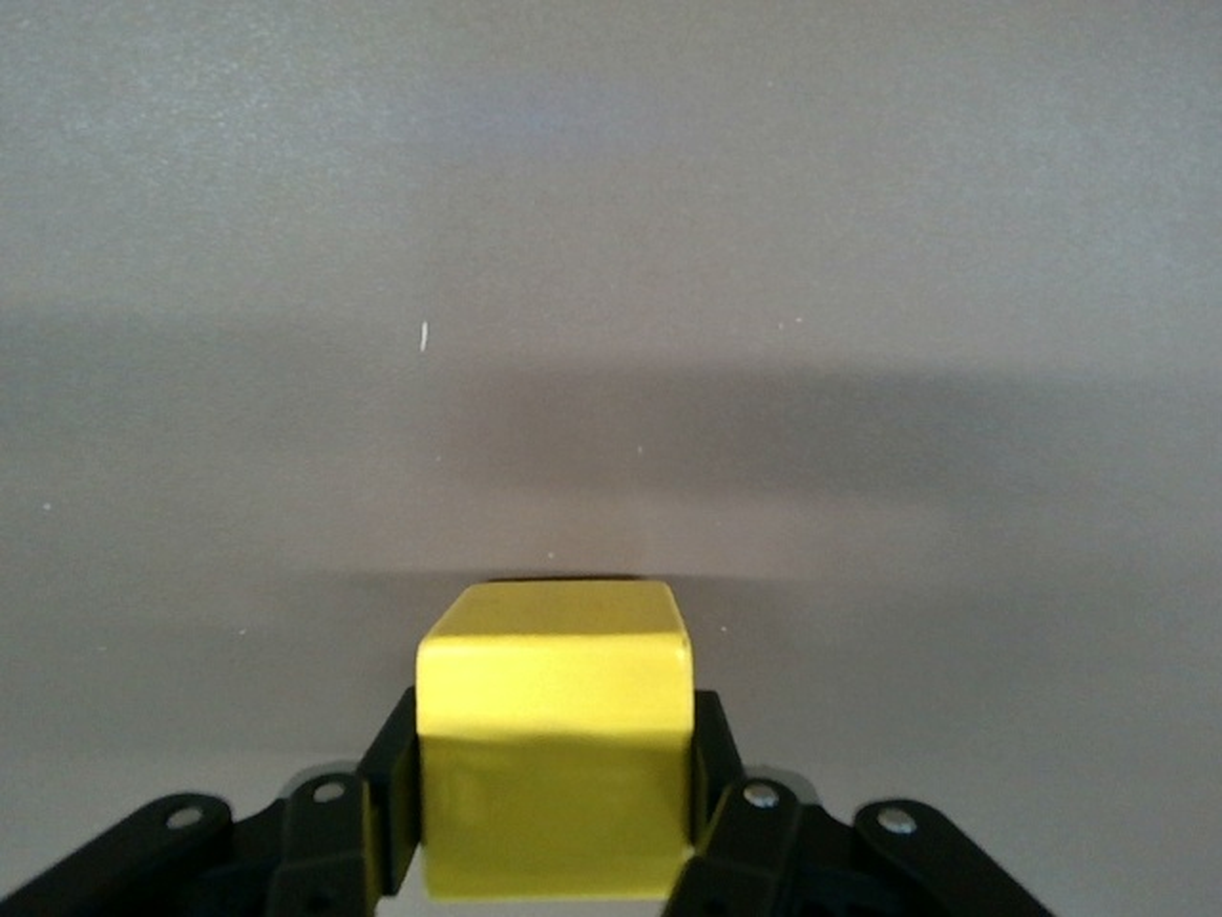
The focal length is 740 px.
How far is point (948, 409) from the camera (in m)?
0.176
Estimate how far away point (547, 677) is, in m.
0.131
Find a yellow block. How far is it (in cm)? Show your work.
Pixel: (554, 763)
Endpoints: (419, 741), (692, 738)
Size in pixels = √((692 − 419)² + (741 − 738)²) = 273 px
Actual size ≈ 4.9 cm
Depth = focal length × actual size ÷ size in pixels = 740 × 4.9 ÷ 273 = 13.3 cm
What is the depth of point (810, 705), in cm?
19.4
